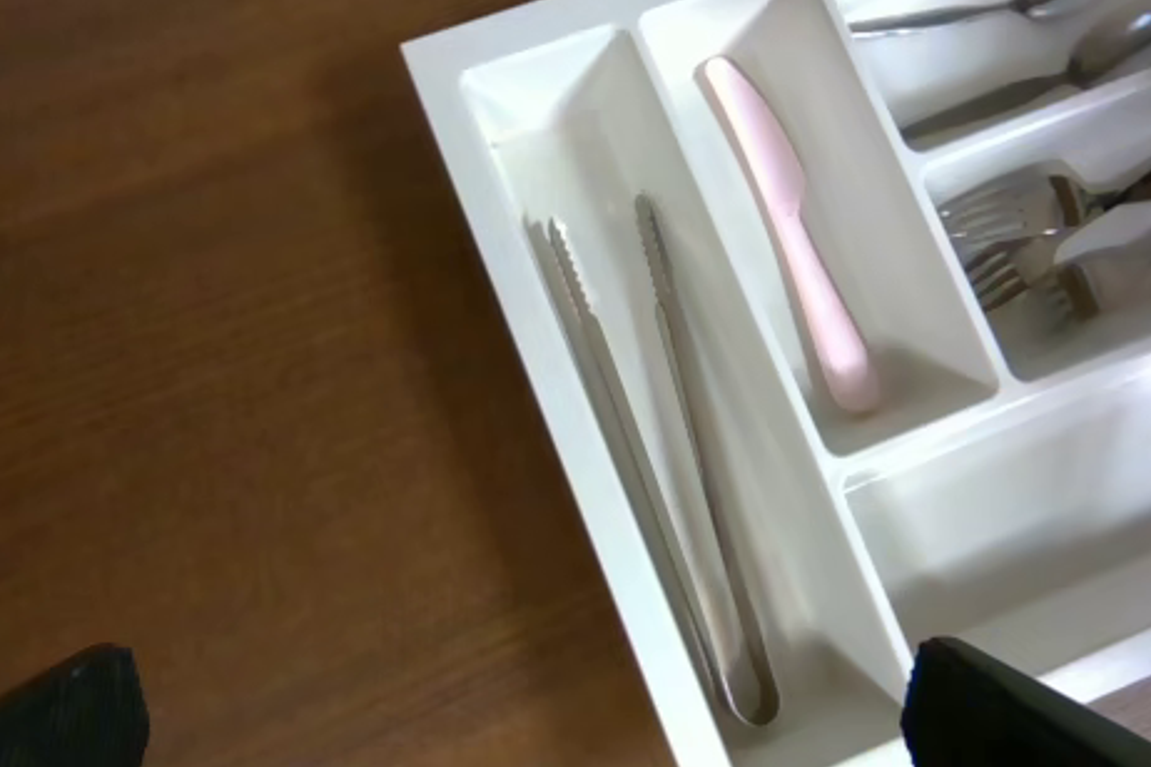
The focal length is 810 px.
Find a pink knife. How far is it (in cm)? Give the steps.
Pixel: (763, 148)
Edges: (726, 61), (868, 409)
Span in the image = sqrt((868 - 726)^2 + (409 - 61)^2) = 376 px
Physical span: about 17.2 cm
Depth = focal length * physical span / span in the image = 810 * 17.2 / 376 = 37.1 cm
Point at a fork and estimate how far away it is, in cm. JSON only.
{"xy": [1030, 202], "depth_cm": 36.5}
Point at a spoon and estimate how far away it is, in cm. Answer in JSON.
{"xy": [1117, 38], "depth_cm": 37.9}
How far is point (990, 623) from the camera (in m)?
0.343
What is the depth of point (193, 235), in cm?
36.5
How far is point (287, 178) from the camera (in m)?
0.370
